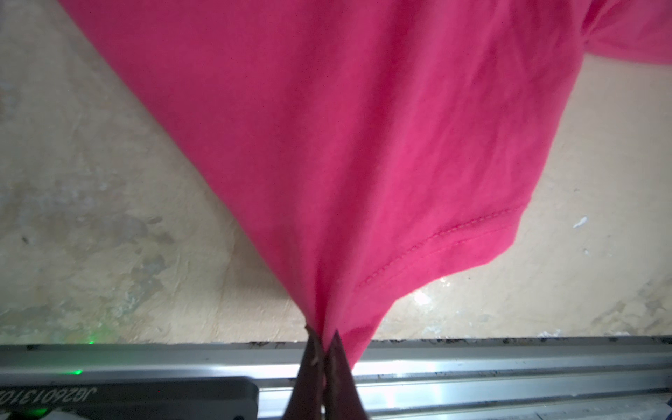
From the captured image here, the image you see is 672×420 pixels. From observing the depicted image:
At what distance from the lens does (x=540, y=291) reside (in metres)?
0.153

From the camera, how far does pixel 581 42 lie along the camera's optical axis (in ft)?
0.339

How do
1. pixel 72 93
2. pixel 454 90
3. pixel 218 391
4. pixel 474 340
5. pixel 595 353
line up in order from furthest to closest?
pixel 595 353, pixel 474 340, pixel 218 391, pixel 454 90, pixel 72 93

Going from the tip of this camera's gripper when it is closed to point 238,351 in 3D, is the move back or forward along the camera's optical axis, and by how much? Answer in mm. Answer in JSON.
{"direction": "forward", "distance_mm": 34}

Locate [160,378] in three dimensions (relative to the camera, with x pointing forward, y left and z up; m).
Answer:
(0.123, 0.086, -0.086)

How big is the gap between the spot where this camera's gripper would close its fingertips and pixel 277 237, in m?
0.044

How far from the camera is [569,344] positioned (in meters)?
0.183

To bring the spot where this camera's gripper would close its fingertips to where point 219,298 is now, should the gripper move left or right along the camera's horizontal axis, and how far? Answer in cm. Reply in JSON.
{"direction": "left", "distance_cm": 5.0}

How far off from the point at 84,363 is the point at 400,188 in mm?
171

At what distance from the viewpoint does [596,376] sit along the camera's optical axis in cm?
19.8

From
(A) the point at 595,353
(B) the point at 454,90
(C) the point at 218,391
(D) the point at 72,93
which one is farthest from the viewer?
(A) the point at 595,353

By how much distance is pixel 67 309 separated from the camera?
103 millimetres

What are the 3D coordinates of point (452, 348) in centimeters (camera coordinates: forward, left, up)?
(15.9, -8.7, -9.2)

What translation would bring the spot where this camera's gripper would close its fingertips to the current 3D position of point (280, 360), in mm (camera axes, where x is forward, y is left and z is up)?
(40, 24, -33)

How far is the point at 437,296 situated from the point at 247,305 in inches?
4.22

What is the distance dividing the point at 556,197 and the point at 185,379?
0.738ft

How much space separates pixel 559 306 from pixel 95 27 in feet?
0.915

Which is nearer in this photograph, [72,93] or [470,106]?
[72,93]

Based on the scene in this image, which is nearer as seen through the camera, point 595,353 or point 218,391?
point 218,391

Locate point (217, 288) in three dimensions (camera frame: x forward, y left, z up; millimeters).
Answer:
(112, 51, -38)

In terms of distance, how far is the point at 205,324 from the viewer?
116 millimetres

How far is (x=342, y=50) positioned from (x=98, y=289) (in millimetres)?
139

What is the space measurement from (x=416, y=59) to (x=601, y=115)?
0.367 feet

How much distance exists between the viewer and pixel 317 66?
0.089 meters

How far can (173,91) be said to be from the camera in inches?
3.36

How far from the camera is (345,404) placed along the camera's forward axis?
5.9cm
